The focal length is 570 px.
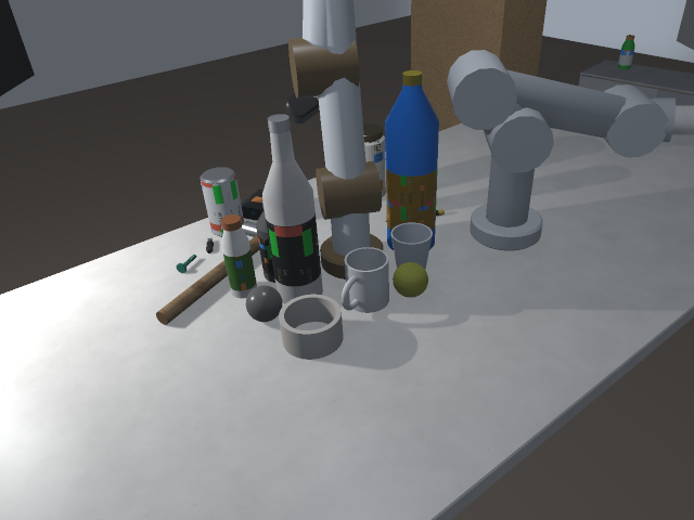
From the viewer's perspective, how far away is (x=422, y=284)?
2.951ft

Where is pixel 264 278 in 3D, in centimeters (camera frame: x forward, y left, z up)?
(99.6, 14.4, -3.3)

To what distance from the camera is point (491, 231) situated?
101.8 centimetres

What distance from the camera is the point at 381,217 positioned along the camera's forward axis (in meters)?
1.15

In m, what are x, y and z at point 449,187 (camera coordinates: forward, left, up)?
(1.240, -0.221, 0.156)

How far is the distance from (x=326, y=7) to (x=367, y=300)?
0.43m

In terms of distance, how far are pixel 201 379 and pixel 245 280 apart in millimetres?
193

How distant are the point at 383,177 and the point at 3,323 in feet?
2.41

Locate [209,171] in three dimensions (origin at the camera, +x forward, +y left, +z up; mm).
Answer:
(1085, 259, 167)

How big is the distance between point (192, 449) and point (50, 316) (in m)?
0.40

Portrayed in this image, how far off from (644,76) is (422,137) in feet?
5.66

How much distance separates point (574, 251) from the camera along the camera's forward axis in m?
1.01

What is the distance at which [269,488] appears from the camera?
653 mm

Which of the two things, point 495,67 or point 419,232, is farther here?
point 419,232

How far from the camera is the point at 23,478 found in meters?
0.68

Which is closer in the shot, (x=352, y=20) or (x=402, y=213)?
(x=352, y=20)

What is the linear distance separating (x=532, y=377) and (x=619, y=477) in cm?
101.9

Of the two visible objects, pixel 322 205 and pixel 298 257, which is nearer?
pixel 298 257

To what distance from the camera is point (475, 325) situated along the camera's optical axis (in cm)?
86.4

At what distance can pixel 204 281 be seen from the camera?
0.96m

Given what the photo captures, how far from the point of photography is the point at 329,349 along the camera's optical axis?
823 millimetres
